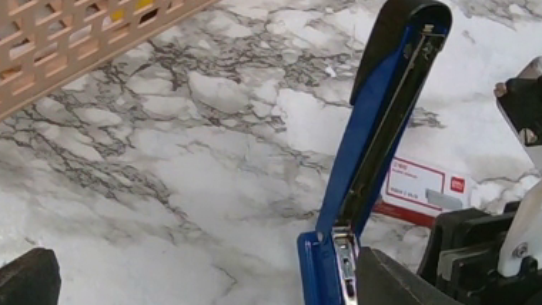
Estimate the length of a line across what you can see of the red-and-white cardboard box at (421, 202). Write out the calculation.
Real span ≈ 3.9 cm
Edge pixels: (416, 224), (432, 166)
Apparent span = √((432 − 416)² + (224 − 166)²) = 60 px
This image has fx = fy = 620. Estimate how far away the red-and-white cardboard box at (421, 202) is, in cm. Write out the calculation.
Distance from the camera = focal length × real span / apparent span = 620 × 3.9 / 60 = 40.3 cm
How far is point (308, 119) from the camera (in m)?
0.403
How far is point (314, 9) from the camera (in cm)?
42.8
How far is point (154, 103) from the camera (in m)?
0.371
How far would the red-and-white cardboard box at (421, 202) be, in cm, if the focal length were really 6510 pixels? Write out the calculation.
Distance from the camera = focal length × real span / apparent span = 6510 × 3.9 / 60 = 423.1 cm
